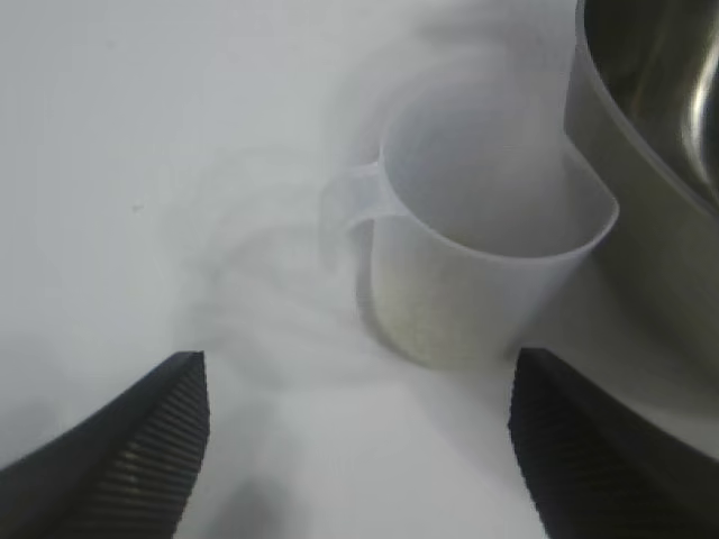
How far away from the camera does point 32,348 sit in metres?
0.206

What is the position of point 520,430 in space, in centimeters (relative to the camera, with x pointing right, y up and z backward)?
(3.1, -3.6, -11.9)

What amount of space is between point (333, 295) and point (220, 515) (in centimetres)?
9.0

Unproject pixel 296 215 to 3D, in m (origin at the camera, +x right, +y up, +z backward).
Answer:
(-0.032, 0.016, -0.259)

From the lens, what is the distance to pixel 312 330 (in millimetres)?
227

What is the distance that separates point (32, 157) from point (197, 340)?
4.66 inches

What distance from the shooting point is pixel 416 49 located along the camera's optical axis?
13.57 inches

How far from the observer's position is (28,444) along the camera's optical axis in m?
0.187

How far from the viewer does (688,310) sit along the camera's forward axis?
0.639 feet

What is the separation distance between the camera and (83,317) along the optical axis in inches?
8.53

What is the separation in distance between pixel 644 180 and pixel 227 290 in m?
0.155

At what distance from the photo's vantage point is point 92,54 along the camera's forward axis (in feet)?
1.001

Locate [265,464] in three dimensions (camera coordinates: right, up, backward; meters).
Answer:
(-0.034, -0.071, -0.195)

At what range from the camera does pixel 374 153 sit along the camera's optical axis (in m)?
0.290

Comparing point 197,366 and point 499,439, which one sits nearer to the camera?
point 197,366

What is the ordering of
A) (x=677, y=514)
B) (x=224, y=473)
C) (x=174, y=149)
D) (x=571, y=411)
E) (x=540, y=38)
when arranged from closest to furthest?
1. (x=677, y=514)
2. (x=571, y=411)
3. (x=224, y=473)
4. (x=174, y=149)
5. (x=540, y=38)

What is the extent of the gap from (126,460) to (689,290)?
0.564 ft

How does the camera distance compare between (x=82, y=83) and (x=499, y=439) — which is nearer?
(x=499, y=439)

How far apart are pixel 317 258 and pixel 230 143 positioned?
7.7 centimetres

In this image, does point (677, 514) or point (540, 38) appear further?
point (540, 38)

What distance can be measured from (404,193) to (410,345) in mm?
81

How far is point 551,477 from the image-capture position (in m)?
0.105

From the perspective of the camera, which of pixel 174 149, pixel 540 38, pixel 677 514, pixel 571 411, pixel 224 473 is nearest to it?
pixel 677 514
